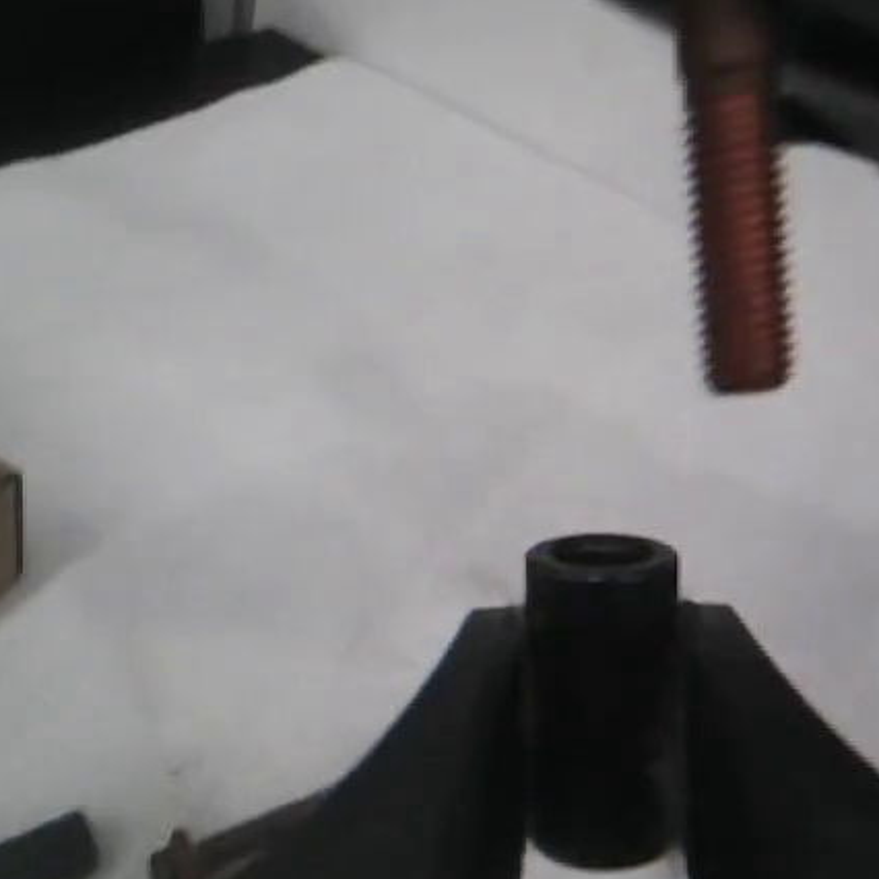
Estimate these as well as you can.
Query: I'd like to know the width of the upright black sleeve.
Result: 1.6 centimetres
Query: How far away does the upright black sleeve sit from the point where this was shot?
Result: 10.4 centimetres
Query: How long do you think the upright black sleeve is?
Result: 3.5 centimetres
